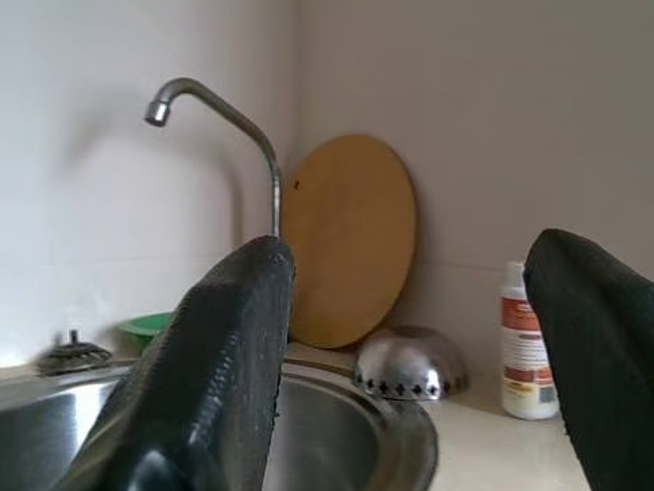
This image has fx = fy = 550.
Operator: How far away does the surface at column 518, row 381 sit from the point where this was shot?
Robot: 0.457 m.
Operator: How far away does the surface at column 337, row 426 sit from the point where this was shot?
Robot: 0.536 m.
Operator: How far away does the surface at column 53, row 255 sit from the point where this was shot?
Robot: 0.653 m.
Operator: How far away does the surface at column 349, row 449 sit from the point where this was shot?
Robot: 0.505 m.
